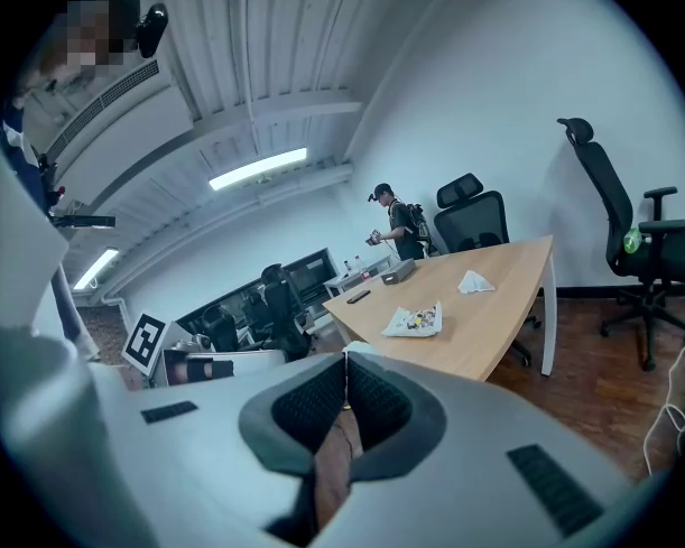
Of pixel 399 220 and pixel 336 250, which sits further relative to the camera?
pixel 336 250

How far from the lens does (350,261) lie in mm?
3413

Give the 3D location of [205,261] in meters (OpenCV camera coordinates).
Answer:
(-2.561, -0.225, 2.679)

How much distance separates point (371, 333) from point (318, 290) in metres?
3.159

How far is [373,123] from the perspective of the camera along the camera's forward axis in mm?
1800

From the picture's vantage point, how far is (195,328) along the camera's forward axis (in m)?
2.662

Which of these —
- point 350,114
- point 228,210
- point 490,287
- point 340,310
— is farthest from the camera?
point 228,210

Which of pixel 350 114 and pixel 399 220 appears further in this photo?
pixel 350 114

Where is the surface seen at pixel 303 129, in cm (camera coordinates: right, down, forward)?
(-58.7, -212.3, 200.5)

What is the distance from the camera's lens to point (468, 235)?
104.2cm

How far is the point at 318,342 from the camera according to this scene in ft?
8.872

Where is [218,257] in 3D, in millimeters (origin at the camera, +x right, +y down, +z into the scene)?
(-2320, -309, 2750)

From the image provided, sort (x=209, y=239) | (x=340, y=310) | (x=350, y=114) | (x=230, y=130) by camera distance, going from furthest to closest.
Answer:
(x=209, y=239) → (x=350, y=114) → (x=230, y=130) → (x=340, y=310)

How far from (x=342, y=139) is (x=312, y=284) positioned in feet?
9.228

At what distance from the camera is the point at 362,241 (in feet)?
10.730

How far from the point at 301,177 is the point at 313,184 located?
9.24 inches

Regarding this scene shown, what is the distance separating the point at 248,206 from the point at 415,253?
8.377 ft

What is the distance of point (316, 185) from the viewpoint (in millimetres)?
2724

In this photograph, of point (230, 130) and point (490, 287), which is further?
point (230, 130)

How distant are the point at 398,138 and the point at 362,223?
1.667 meters

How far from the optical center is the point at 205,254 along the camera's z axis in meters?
2.679

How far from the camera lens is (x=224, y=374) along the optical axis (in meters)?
0.130

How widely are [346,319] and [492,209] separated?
3.920 feet
